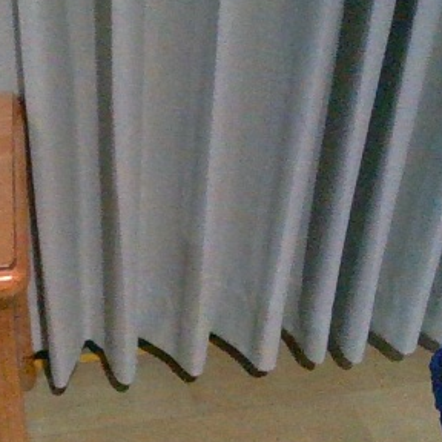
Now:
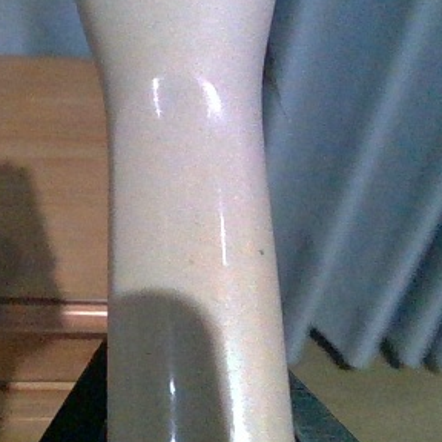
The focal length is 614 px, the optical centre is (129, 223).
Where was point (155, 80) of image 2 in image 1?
moved
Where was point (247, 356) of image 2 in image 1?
moved
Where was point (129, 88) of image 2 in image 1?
moved
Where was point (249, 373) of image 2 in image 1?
moved
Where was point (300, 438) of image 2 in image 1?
on the gripper
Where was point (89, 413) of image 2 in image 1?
on the gripper
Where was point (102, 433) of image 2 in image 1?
on the gripper
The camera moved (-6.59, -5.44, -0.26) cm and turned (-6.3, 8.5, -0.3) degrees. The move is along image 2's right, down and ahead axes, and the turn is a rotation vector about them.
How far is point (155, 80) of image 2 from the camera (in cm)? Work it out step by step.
In image 1: it moved, so can't triangulate
Estimated depth ≈ 8.4 cm
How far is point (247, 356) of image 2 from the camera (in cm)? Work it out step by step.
In image 1: it moved, so can't triangulate
Estimated depth ≈ 7.2 cm
